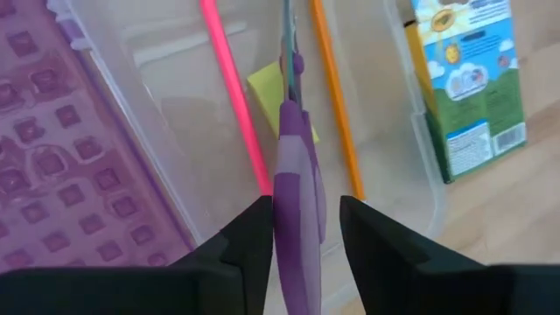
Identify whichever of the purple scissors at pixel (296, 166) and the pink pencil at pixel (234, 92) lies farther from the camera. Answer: the pink pencil
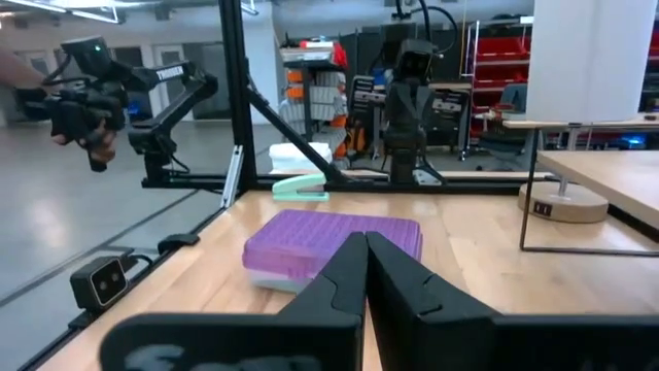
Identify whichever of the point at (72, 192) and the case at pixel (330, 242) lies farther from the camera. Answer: the point at (72, 192)
